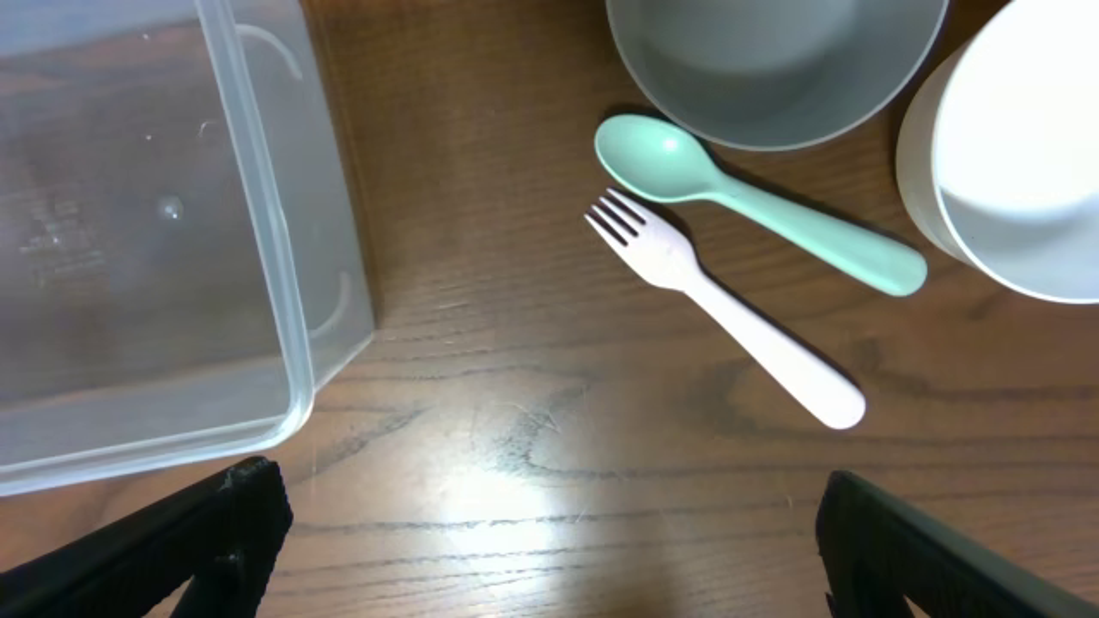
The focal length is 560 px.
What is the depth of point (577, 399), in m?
0.269
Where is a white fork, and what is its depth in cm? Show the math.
Position in the image: (649, 246)
Endpoints: (599, 201), (853, 424)
Size in pixels = sqrt((853 - 599)^2 + (424 - 201)^2) = 338 px
Real size: about 15.9 cm
Depth = focal length * real size / size in pixels = 560 * 15.9 / 338 = 26.3 cm
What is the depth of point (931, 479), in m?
0.267
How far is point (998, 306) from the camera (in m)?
0.252
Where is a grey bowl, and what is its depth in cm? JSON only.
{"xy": [768, 71], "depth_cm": 24.0}
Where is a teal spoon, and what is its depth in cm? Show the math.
Position in the image: (655, 157)
Endpoints: (597, 130), (915, 289)
Size in pixels = sqrt((915 - 597)^2 + (289 - 130)^2) = 356 px
Real size: about 15.9 cm
Depth = focal length * real size / size in pixels = 560 * 15.9 / 356 = 25.0 cm
